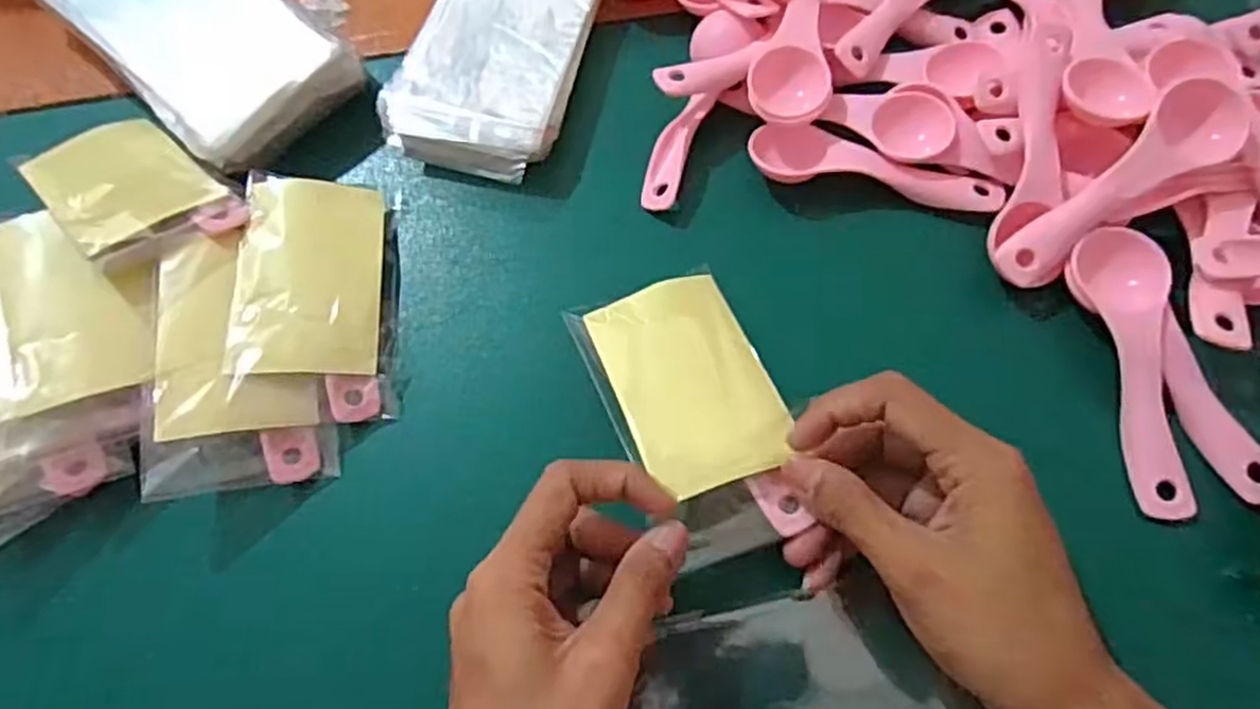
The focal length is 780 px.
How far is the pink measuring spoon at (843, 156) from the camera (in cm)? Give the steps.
Edge pixels: (746, 146), (1004, 190)
Physical size across the line of sight: about 12.0 cm
Apparent size = sqrt((1004 - 746)^2 + (190 - 146)^2) = 262 px
Depth = focal length * physical size / apparent size = 780 * 12.0 / 262 = 35.7 cm
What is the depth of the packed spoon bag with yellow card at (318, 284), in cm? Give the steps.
Edge pixels: (354, 186), (339, 423)
Physical size across the line of sight: about 10.5 cm
Apparent size = sqrt((354 - 339)^2 + (423 - 186)^2) = 237 px
Depth = focal length * physical size / apparent size = 780 * 10.5 / 237 = 34.6 cm
